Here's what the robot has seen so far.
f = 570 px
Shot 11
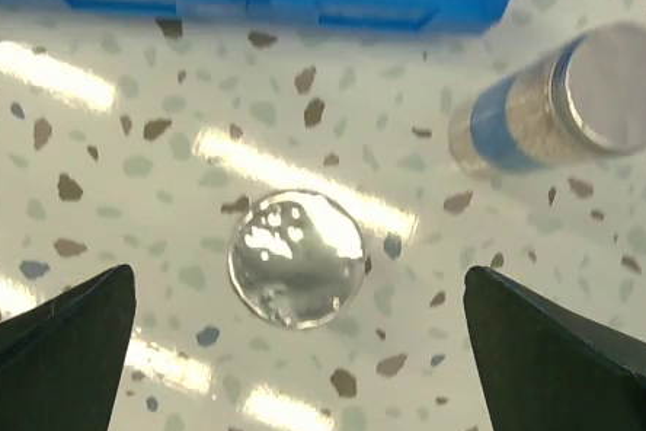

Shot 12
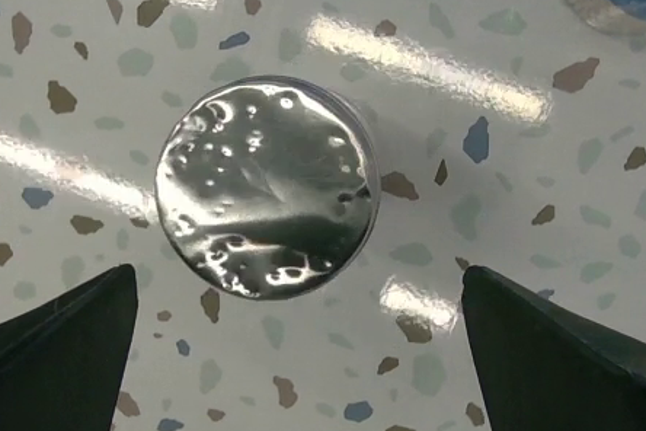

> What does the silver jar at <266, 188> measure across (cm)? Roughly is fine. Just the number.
6
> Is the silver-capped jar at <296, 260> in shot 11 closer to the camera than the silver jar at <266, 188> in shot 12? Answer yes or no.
No.
